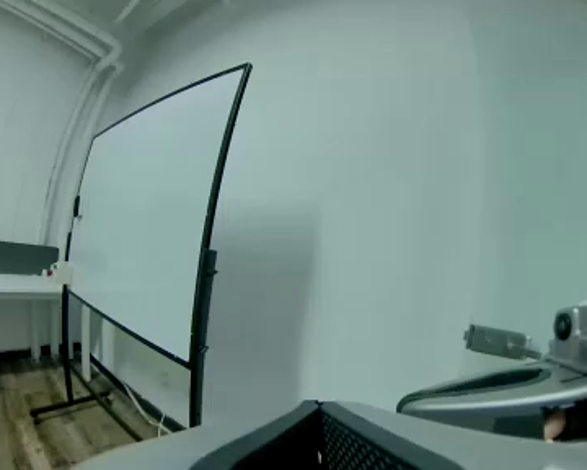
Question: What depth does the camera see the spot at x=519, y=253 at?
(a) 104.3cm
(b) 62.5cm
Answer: (b) 62.5cm

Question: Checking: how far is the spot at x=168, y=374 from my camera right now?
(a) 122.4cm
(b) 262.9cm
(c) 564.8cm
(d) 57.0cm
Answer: (a) 122.4cm

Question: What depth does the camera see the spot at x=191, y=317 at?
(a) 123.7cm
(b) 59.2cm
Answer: (b) 59.2cm

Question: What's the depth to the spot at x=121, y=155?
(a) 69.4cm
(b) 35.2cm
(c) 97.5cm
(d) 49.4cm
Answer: (c) 97.5cm

